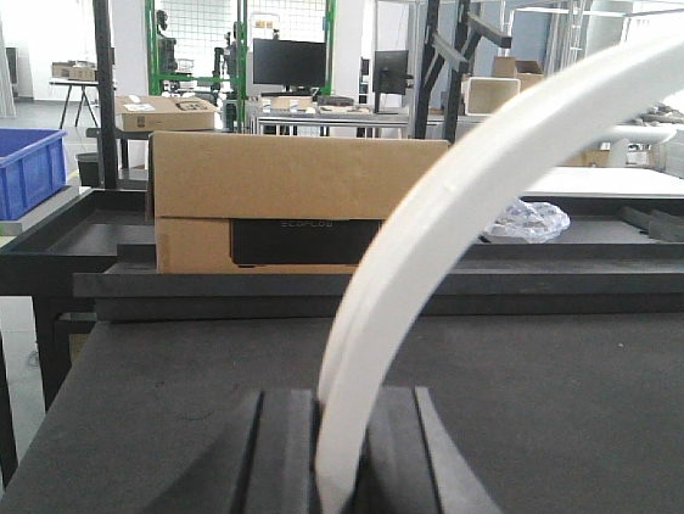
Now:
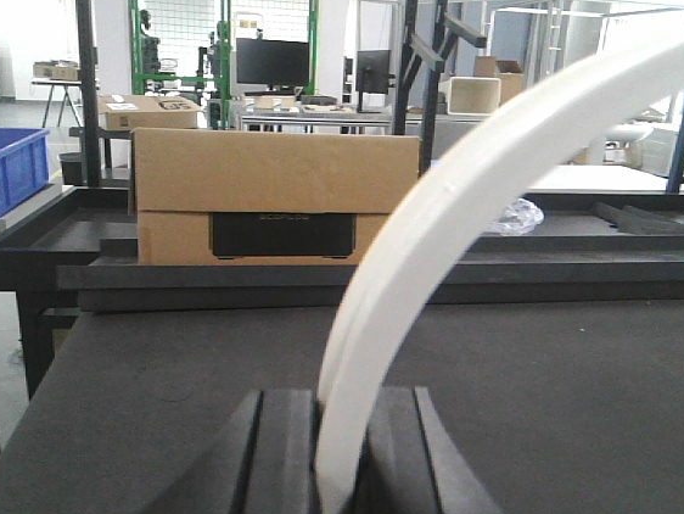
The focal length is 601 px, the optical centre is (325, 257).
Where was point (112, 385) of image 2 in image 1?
[130, 400]
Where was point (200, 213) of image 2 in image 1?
[219, 220]
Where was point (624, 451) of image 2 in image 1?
[672, 478]
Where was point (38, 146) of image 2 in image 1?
[55, 148]
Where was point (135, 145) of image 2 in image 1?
[153, 149]
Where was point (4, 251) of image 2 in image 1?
[20, 255]
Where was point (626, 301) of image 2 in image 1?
[662, 313]
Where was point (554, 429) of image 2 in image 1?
[596, 453]
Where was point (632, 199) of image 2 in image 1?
[660, 203]
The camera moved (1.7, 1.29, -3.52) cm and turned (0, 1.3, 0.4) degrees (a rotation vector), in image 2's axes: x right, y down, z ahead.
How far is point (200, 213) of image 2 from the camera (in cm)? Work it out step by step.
In image 1: (219, 220)
Lens distortion: small
With the camera's turn undone = (219, 220) rotated by (0, -1.3, -0.4) degrees = (205, 221)
Parallax in y = 221 − 213 = 8 px, too small to triangulate
Depth by eye ≈ 95.2 cm
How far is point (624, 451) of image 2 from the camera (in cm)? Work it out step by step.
In image 1: (672, 478)
Lens distortion: small
With the camera's turn undone = (672, 478) rotated by (0, -1.3, -0.4) degrees = (656, 473)
Parallax in x = 656 − 624 = 32 px
Pixels from centre = 656 − 325 = 331 px
Depth = (focal length × move right − pixels from centre × move ahead) / parallax = (601 × 1.7 − 331 × (-3.52)) / 32 = (1021.7 − (-1165.12)) / 32 = 2186.82 / 32 = 68.3 cm
